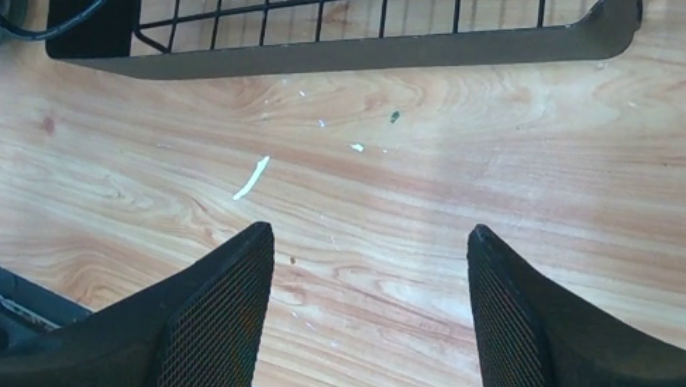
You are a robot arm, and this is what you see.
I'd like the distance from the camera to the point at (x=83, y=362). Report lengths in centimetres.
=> 6.7 cm
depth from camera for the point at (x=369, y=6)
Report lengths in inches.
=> 11.5 in
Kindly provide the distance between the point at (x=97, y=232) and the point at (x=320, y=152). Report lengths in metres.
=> 0.192 m
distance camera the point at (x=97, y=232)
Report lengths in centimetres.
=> 42.2 cm
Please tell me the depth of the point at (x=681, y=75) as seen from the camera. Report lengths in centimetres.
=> 21.5 cm
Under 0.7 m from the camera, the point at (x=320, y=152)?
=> yes
